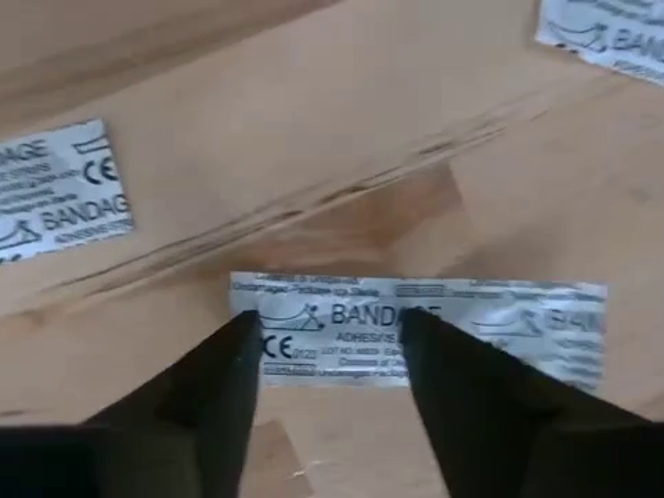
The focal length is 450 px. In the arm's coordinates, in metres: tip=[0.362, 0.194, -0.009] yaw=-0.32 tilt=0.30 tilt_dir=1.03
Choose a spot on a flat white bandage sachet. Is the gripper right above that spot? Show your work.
Flat white bandage sachet: at (494, 332)
Where the gripper would land: (338, 323)
Offset right in the picture ≈ 0.040 m
Offset up in the picture ≈ -0.003 m
Picture right, in the arm's axes = (cos(yaw), sin(yaw)) = (cos(-0.32), sin(-0.32)) = (0.949, -0.315)
Picture up, in the arm's axes = (-sin(yaw), cos(yaw)) = (0.315, 0.949)
Move = offset right * picture right + offset up * picture up = 0.040 * (0.949, -0.315) + (-0.003) * (0.315, 0.949) = (0.037, -0.015) m
Target = tip + move = (0.362, 0.194) + (0.037, -0.015) = (0.399, 0.179) m
Distance to move = sqrt(0.037^2 + (-0.015)^2) = 0.040 m
Lined up (within 0.02 m)? 0.040 >= 0.02, so no
